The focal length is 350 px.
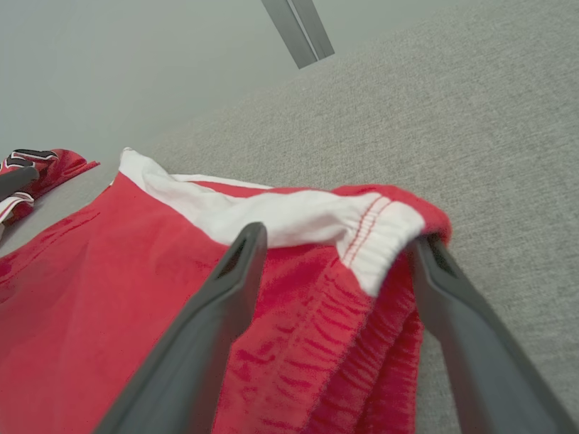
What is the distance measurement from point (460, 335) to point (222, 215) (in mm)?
145

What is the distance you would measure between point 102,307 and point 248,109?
206 mm

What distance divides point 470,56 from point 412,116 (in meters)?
0.06

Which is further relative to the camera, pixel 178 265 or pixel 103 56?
pixel 103 56

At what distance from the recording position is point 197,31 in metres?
0.61

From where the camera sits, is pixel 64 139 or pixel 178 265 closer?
pixel 178 265

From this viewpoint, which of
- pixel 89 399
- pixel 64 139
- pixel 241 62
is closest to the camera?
pixel 89 399

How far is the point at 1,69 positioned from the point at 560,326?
953mm

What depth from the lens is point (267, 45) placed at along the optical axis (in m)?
0.62

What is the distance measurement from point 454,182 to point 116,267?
200mm

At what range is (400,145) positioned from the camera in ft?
0.60

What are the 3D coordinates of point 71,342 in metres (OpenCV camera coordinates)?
(-0.119, 0.068, 0.203)

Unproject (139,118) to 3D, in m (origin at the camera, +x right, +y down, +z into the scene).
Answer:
(-0.317, -0.209, 0.766)

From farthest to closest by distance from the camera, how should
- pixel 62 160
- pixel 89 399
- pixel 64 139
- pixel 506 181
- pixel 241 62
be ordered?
pixel 64 139 → pixel 241 62 → pixel 62 160 → pixel 89 399 → pixel 506 181

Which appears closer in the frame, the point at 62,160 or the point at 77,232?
the point at 77,232

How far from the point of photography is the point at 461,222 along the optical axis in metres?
0.14

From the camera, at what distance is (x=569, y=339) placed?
99mm

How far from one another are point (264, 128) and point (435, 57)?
134 millimetres

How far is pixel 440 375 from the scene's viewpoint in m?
0.11

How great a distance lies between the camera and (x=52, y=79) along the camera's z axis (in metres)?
0.72

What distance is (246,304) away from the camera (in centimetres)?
8.8

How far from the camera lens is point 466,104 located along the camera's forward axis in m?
0.18

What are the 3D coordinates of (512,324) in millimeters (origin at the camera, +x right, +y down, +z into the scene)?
(73, 36, 110)
